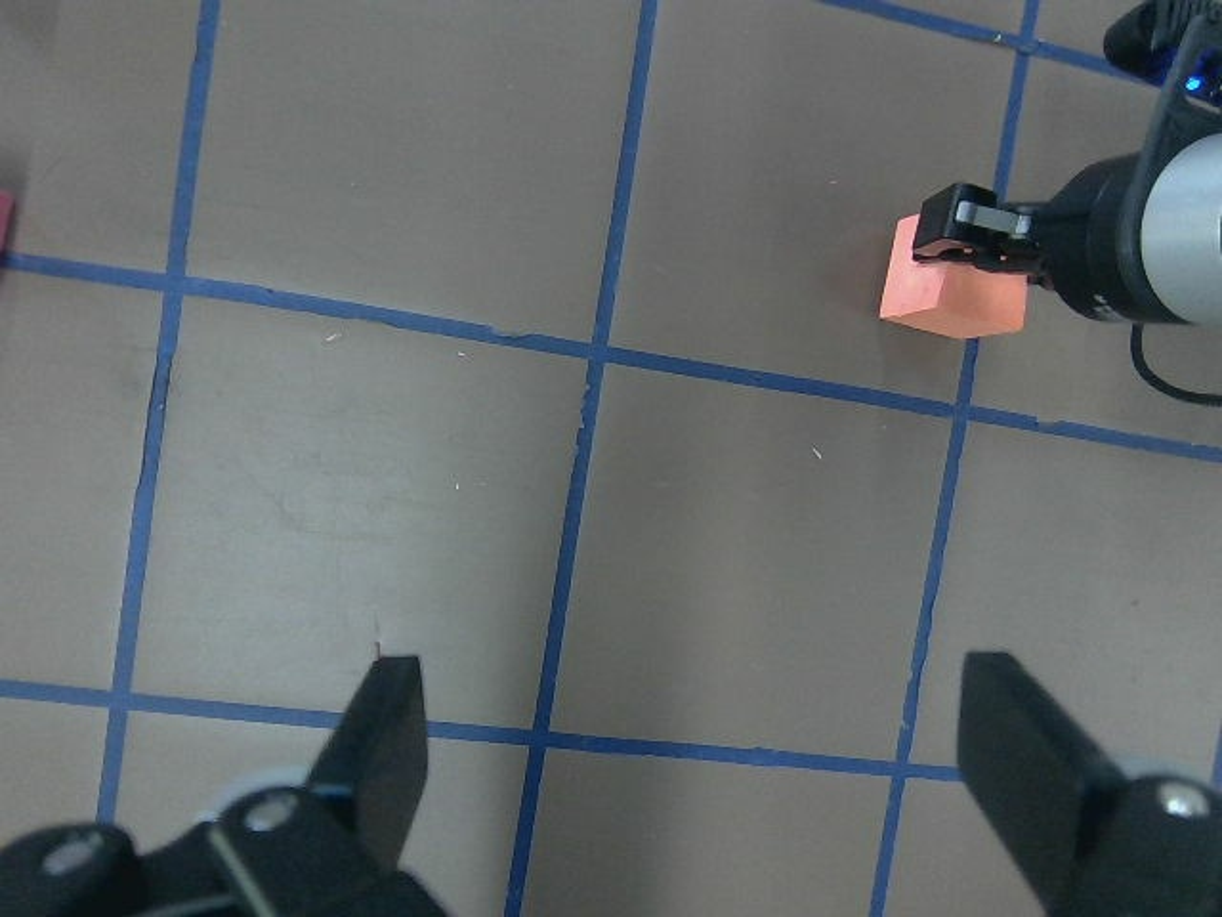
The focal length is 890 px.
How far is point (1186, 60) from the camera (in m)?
0.339
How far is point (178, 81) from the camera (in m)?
0.483
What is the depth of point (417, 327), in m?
0.513
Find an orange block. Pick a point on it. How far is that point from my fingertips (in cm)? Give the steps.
Where the fingertips would meet: pixel (690, 672), depth: about 15.9 cm
Orange block: pixel (957, 300), depth: about 50.0 cm
Ahead = object depth - fingertip depth = 50.0 - 15.9 = 34.1 cm
Right of the fingertips: about 17.4 cm
Down from the fingertips: about -12.5 cm
Distance = sqrt(ahead^2 + right^2 + down^2) = sqrt(34.1^2 + 17.4^2 + (-12.5)^2) = 40.3 cm
